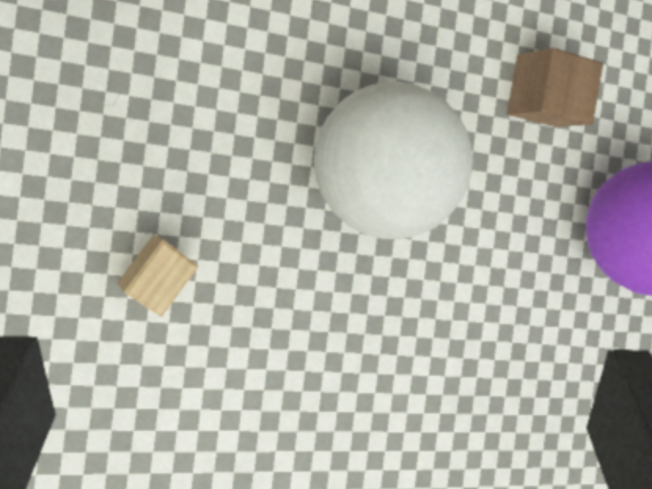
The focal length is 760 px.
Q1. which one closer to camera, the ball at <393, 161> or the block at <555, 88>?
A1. ball

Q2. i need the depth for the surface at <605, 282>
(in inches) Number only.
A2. 16.2

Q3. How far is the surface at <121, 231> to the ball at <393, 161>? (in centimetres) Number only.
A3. 11.6

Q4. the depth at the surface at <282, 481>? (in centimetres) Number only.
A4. 35.3

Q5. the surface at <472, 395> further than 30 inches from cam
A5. No

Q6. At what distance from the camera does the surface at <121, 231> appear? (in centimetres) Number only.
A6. 31.4

